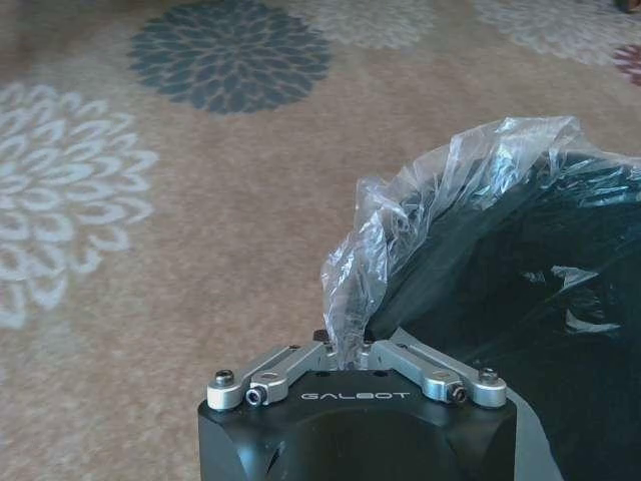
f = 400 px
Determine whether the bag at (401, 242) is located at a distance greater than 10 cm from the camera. yes
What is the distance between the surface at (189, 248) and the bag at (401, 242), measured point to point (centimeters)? 38.2 cm
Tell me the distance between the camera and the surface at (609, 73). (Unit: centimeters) 83.9 cm
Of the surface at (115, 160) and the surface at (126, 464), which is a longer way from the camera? the surface at (115, 160)
